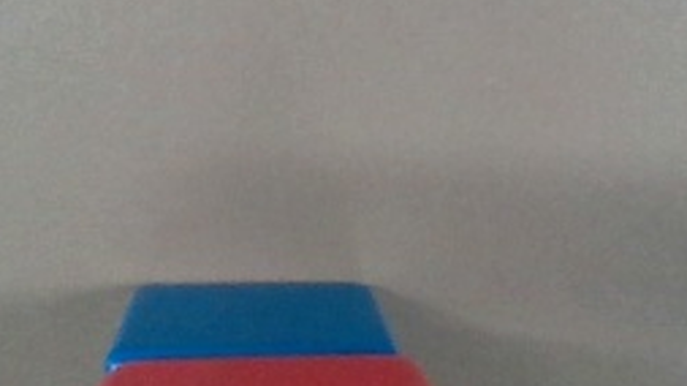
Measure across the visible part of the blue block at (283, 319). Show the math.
Real size ≈ 4.8 cm
Endpoints: (121, 327), (379, 315)
Size in the image = √((379 - 121)² + (327 - 315)²) = 258 px
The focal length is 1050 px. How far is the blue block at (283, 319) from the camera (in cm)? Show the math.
Distance from the camera = focal length × real size / size in the image = 1050 × 4.8 / 258 = 19.5 cm
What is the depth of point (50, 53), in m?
0.21
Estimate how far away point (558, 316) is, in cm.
22.5
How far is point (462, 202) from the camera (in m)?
0.22
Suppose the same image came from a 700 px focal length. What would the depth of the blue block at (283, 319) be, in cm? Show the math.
Distance from the camera = focal length × real size / size in the image = 700 × 4.8 / 258 = 13.0 cm
